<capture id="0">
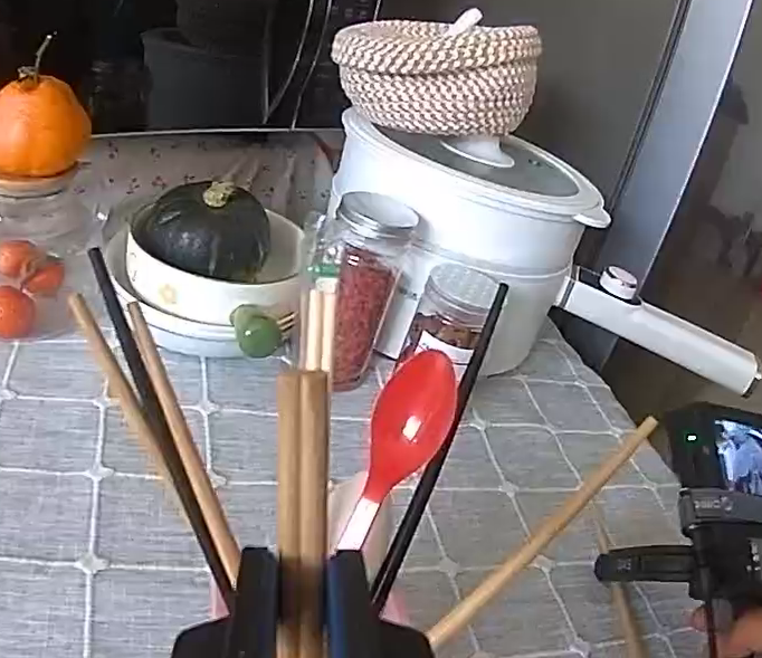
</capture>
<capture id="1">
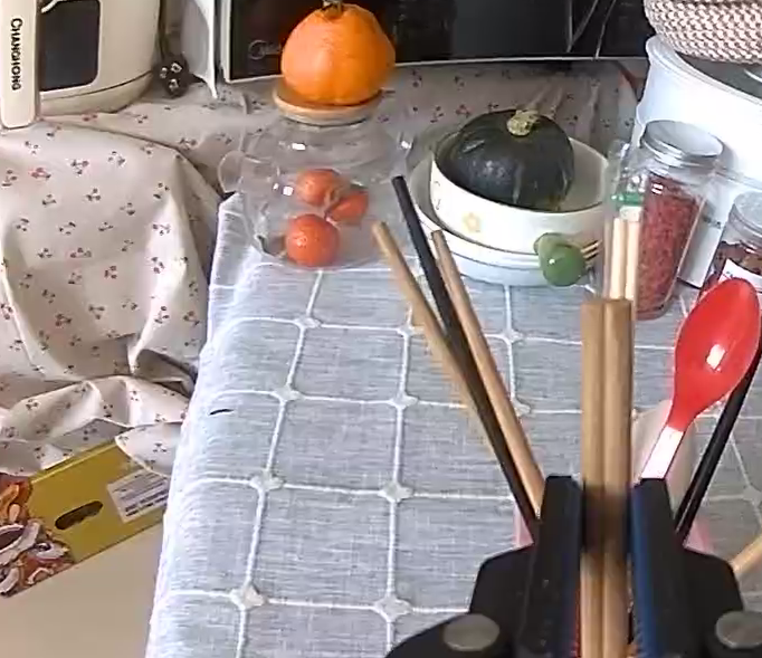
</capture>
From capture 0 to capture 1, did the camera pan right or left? left
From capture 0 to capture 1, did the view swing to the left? yes
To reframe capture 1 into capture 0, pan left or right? right
